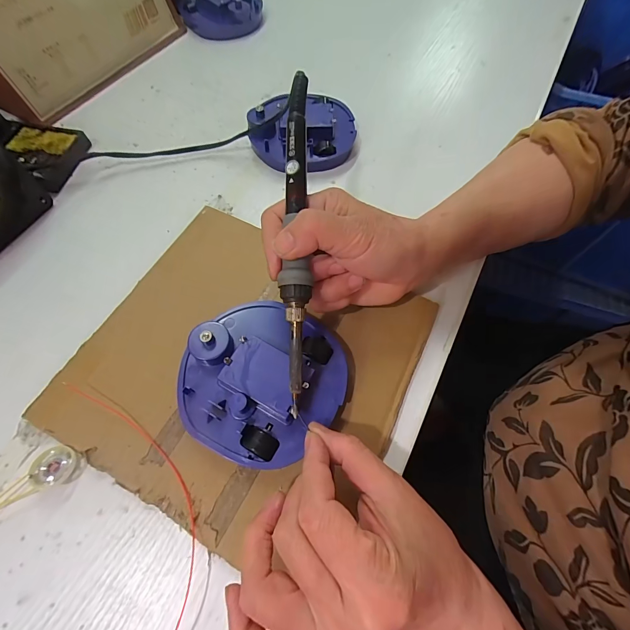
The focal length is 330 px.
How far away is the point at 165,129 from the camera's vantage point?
372 millimetres

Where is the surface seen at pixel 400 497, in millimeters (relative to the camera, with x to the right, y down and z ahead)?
(45, 96, 175)

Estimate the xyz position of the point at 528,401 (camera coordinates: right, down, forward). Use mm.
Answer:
(195, 79, 303)

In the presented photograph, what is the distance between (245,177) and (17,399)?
0.272 metres

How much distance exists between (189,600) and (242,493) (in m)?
0.060

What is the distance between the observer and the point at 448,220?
230 millimetres

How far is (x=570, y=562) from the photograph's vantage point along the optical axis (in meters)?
0.245

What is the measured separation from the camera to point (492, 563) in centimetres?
30.9

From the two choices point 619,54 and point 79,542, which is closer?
point 79,542

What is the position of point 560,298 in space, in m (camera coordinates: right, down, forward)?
(0.541, -0.036, 0.734)

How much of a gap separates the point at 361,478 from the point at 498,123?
3.916 ft

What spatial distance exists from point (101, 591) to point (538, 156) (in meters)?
0.420

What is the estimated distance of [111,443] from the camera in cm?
21.9

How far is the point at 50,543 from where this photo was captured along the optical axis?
0.202 metres

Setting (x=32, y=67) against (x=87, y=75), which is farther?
(x=87, y=75)

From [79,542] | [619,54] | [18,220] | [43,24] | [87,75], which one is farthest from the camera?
[619,54]

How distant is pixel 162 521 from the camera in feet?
0.680

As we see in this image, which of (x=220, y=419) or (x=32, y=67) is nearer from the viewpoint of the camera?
(x=220, y=419)

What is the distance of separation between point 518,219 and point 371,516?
0.774 feet

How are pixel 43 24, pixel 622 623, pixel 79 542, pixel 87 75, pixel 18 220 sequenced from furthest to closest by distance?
pixel 87 75 > pixel 43 24 > pixel 18 220 > pixel 622 623 > pixel 79 542

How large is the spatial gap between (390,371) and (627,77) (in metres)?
0.950

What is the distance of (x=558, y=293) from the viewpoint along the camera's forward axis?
0.734 metres

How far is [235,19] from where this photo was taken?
43.1 centimetres
